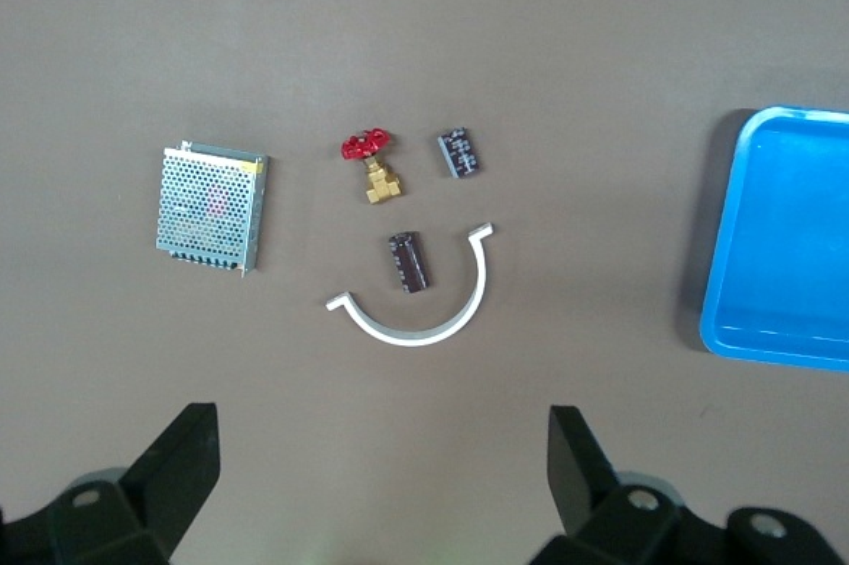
- Please estimate the fingertips' distance from the dark striped capacitor at (405, 243). I need it in m.
- 0.436 m
